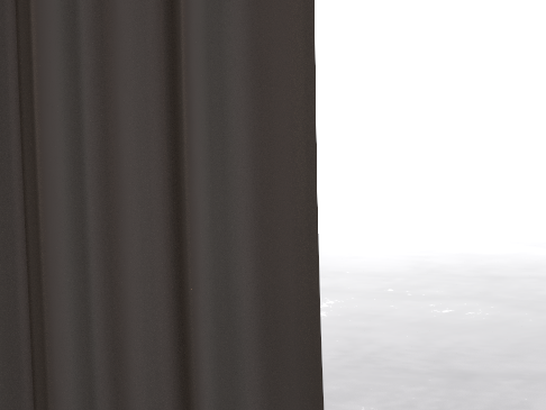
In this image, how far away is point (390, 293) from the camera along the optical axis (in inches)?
210

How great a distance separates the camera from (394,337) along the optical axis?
435cm

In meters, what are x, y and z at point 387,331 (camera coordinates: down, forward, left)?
(0.56, 4.46, -0.50)

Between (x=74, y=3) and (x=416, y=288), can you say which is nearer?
(x=74, y=3)

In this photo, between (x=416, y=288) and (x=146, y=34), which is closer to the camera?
(x=146, y=34)

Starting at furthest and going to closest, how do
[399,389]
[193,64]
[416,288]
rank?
[416,288]
[399,389]
[193,64]

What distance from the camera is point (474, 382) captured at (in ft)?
12.1

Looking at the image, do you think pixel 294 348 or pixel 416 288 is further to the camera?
pixel 416 288

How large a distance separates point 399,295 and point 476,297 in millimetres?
389

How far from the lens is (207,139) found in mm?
635

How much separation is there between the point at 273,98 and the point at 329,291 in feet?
15.7

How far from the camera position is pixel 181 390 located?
691 mm

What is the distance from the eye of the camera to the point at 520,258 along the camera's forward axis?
6464mm

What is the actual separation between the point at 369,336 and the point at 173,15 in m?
3.82

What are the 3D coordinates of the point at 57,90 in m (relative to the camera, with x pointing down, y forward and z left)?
(-0.08, 0.67, 0.15)

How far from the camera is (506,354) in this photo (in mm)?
4082

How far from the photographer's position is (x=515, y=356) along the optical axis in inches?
159

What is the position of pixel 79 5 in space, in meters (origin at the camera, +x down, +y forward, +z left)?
(-0.14, 0.67, 0.13)

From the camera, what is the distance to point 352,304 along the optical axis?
503 centimetres

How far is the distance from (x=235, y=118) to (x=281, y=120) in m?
0.03

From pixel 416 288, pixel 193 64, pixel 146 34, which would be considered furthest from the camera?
pixel 416 288

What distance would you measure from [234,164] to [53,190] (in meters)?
0.13
